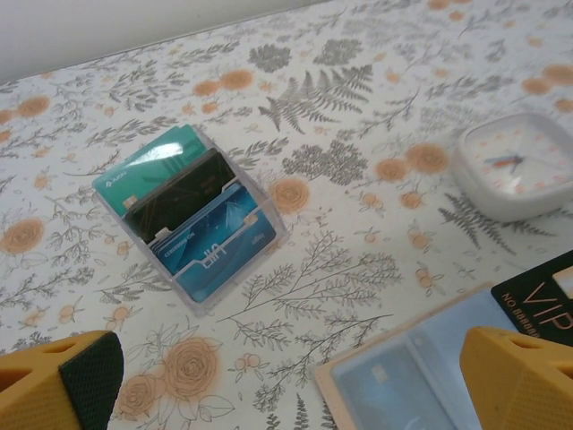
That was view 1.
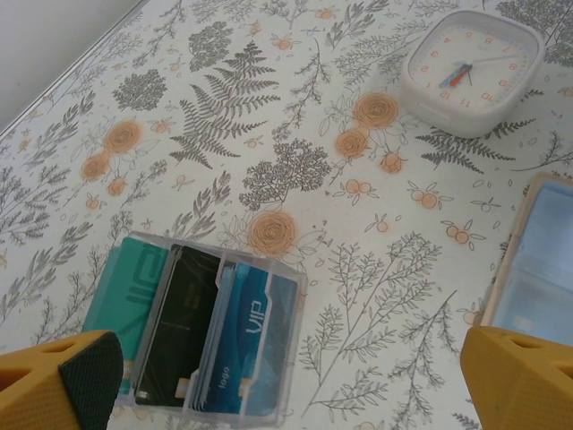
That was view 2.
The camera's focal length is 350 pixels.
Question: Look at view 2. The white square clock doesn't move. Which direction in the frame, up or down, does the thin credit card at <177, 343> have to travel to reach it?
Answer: up

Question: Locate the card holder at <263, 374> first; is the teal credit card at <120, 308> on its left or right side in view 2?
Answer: left

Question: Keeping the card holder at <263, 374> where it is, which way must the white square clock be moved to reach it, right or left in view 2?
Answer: left

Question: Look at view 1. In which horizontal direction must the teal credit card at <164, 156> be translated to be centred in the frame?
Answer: right

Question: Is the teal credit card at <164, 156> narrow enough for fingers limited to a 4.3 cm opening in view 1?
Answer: yes

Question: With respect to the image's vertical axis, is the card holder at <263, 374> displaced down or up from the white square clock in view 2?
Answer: down

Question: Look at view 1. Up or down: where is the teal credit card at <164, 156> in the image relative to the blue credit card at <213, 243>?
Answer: up

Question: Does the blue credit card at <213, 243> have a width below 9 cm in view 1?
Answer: yes

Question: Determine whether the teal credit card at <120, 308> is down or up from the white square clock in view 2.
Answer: down

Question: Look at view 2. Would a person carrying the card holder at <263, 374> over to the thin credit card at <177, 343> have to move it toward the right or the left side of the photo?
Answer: left

